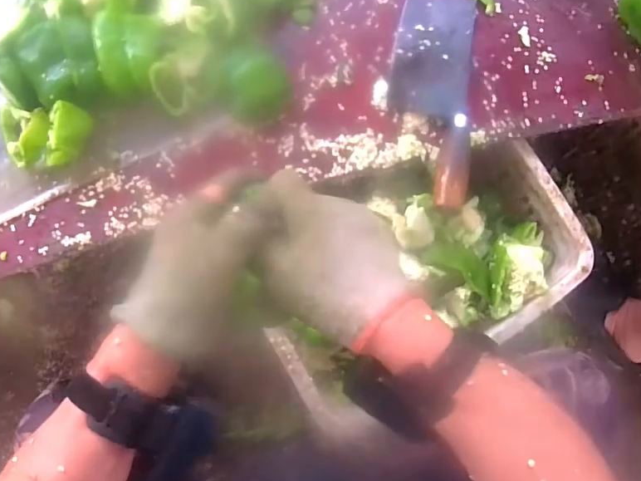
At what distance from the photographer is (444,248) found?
0.522 m

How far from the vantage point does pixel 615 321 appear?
2.326ft

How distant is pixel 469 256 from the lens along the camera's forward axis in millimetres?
526

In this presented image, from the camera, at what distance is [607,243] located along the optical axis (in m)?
0.766

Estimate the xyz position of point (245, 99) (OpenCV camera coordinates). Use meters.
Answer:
(-0.071, -0.142, 0.498)

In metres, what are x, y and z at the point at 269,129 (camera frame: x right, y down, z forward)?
(-0.048, -0.111, 0.502)

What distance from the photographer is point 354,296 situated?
298 millimetres

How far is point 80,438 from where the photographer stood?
0.255 meters

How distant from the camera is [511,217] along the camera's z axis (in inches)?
23.20

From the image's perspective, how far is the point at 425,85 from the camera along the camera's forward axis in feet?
1.667

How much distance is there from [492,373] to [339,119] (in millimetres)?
309

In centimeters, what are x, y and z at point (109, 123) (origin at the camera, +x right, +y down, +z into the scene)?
(-21.9, -12.9, 50.4)

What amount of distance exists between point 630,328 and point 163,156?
696mm

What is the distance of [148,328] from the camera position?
0.891 feet
